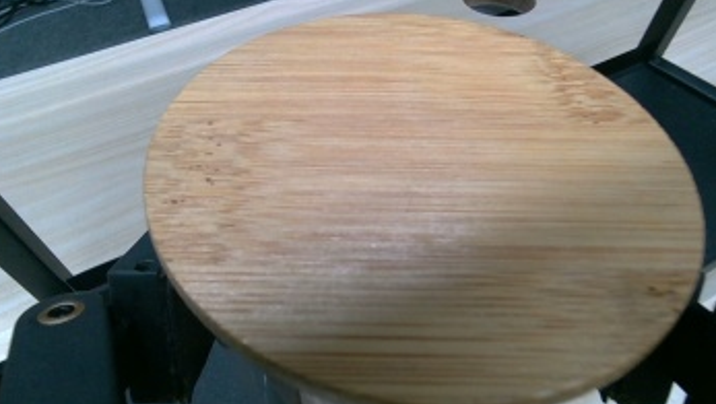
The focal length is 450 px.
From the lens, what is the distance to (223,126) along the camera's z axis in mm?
56

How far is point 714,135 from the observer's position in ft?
0.663

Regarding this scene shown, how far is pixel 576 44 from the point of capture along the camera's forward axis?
277 mm

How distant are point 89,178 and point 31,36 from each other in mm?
1657

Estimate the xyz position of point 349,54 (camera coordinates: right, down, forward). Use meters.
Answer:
(-0.001, -0.022, 0.065)

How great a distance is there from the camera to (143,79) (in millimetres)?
263

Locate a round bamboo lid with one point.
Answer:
(424, 205)

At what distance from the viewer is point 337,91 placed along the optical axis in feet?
0.197

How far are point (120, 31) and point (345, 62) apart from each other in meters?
1.685

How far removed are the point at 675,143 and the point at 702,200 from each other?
3.3 cm

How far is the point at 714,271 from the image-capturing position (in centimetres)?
17.1

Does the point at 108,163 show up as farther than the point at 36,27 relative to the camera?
No

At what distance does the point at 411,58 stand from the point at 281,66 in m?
0.019

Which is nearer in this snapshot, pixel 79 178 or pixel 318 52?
pixel 318 52

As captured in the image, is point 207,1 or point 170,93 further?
point 207,1

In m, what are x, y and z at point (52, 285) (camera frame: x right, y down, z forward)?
(-0.100, 0.027, 0.142)

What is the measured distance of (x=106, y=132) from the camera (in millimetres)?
233

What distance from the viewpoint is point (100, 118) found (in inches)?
9.48
